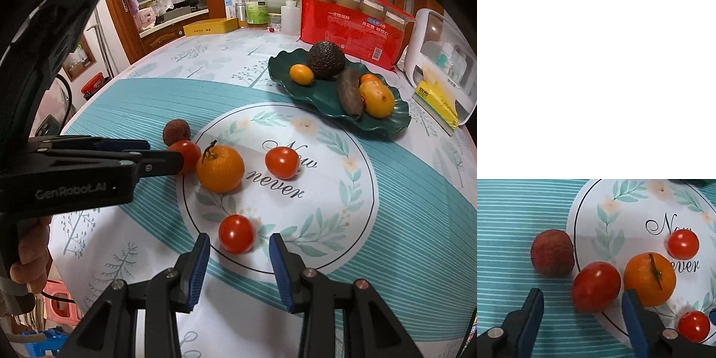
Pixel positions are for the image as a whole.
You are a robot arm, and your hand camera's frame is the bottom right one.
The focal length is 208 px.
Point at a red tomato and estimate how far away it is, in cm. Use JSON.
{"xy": [596, 285], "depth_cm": 12.4}
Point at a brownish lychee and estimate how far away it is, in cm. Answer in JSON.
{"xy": [551, 253], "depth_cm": 12.8}
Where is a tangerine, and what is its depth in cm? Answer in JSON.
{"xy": [649, 279], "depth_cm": 12.6}
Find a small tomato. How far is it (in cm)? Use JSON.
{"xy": [683, 243], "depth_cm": 15.8}
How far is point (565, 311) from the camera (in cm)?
13.9
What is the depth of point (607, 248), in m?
0.166
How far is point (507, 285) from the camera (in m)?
0.139
